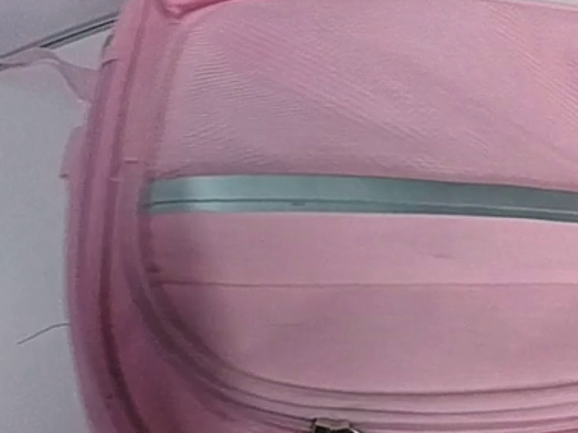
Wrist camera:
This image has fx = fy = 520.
Between the surface at (441, 270) and the surface at (548, 51), the one lying at greater depth is the surface at (548, 51).
The camera is separated from the surface at (441, 96) by 15.4 cm.
The depth at the surface at (427, 141) is 14.8 cm.
The distance between the lens and the surface at (202, 409) is 12.4 cm.
